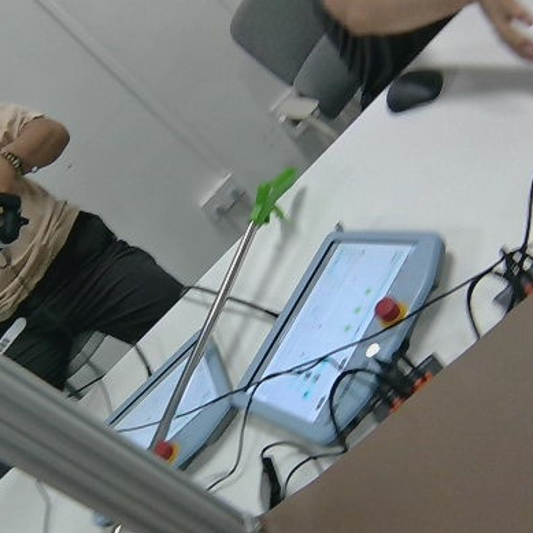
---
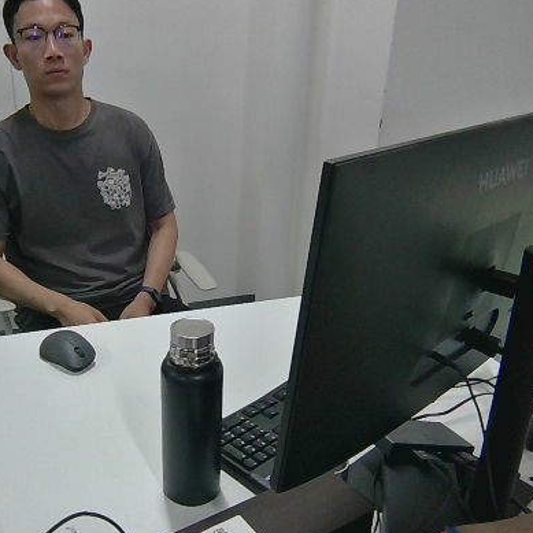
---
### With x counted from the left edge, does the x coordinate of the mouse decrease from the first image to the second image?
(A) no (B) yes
B

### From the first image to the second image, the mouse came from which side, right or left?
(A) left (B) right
B

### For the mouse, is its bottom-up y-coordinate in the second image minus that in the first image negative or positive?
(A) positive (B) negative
B

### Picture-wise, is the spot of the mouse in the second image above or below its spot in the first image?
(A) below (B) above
A

